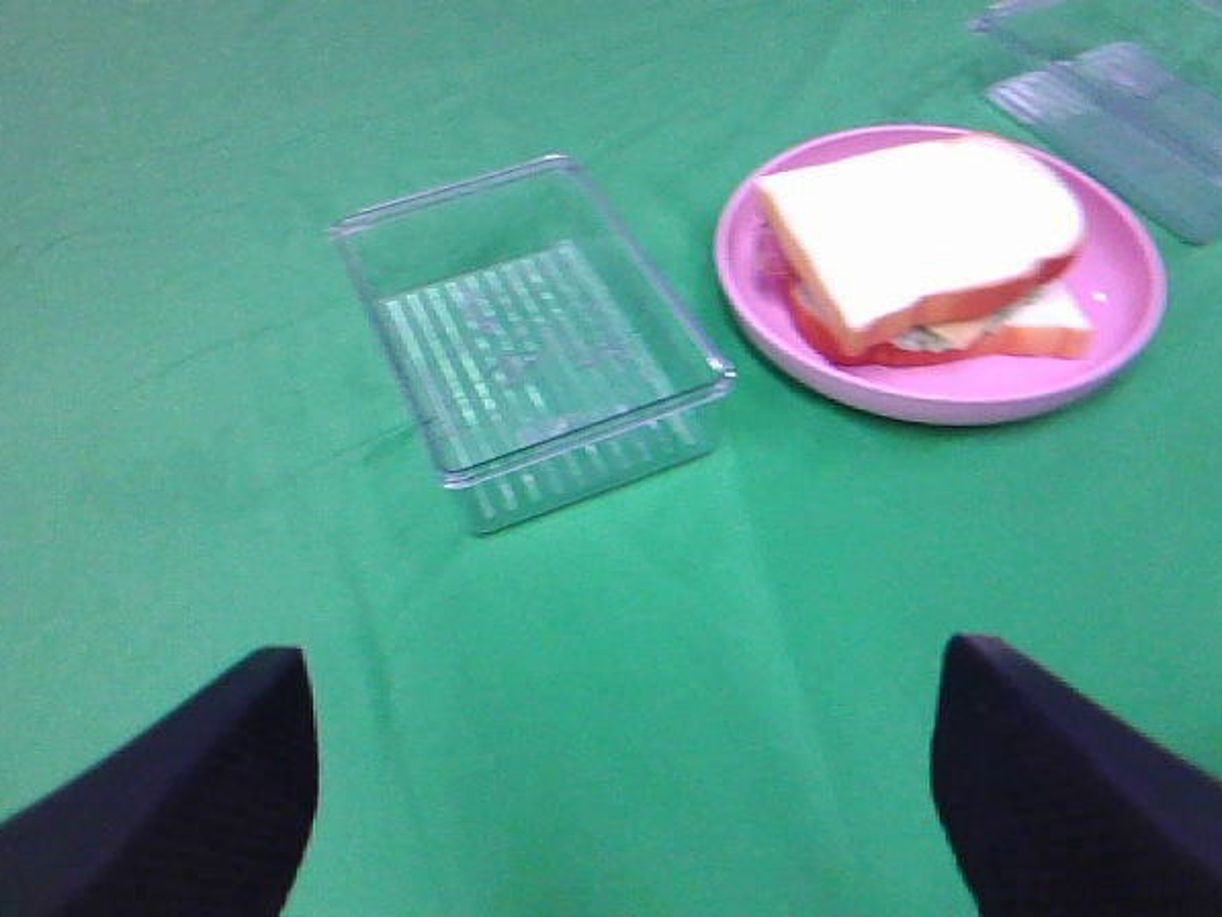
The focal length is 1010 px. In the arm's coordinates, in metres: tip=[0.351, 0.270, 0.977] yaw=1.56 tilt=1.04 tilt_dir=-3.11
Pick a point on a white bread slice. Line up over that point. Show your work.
White bread slice: at (903, 236)
Going straight down, the gripper lands: below the picture
Offset right in the picture ≈ 0.125 m
Offset up in the picture ≈ 0.323 m
Picture right, in the arm's axes = (cos(yaw), sin(yaw)) = (cos(1.56), sin(1.56)) = (0.011, 1.000)
Picture up, in the arm's axes = (-sin(yaw), cos(yaw)) = (-1.000, 0.011)
Move = offset right × picture right + offset up × picture up = 0.125 × (0.011, 1.000) + 0.323 × (-1.000, 0.011) = (-0.322, 0.129) m
Goal = tip + move = (0.351, 0.270) + (-0.322, 0.129) = (0.029, 0.399) m
Distance to move = √((-0.322)² + 0.129²) = 0.347 m
Lined up to begin with (within 0.02 m)? 0.347 ≥ 0.02, so no
